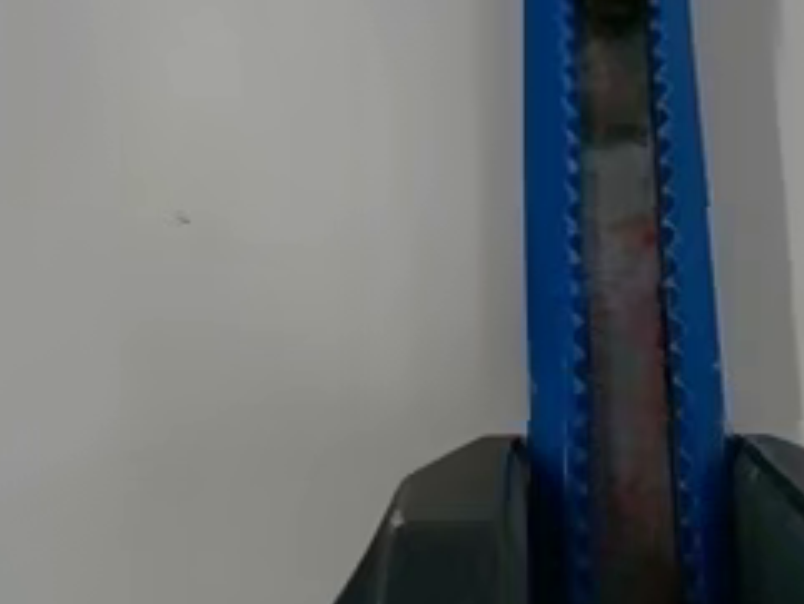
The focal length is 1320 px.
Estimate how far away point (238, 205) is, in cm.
11.5
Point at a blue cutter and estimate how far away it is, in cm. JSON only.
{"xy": [615, 101], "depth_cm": 10.4}
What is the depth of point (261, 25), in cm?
12.0
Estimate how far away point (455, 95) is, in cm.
11.6
